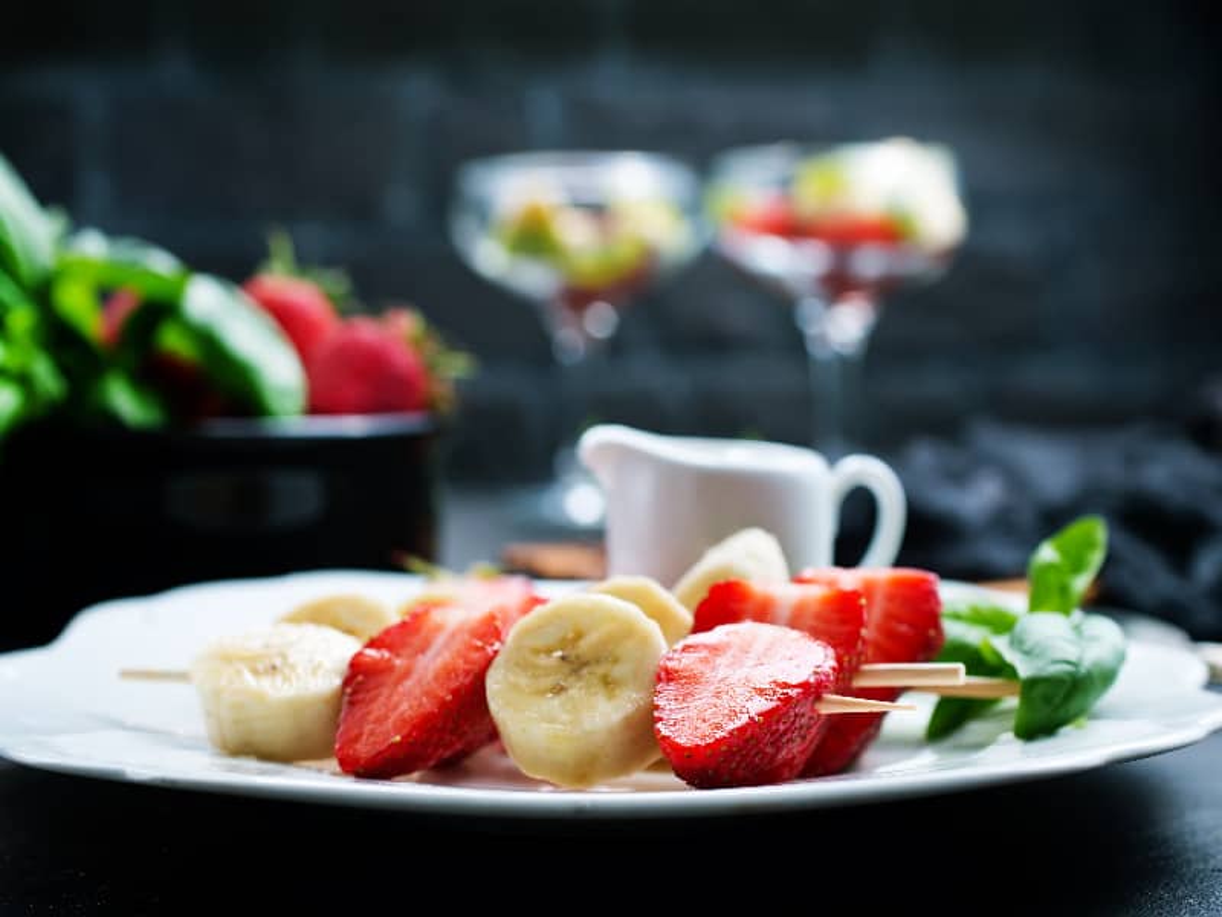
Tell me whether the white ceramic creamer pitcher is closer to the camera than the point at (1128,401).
yes
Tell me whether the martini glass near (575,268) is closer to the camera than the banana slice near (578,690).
no
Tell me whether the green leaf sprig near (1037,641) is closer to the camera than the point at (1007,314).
yes
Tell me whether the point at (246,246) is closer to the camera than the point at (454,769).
no
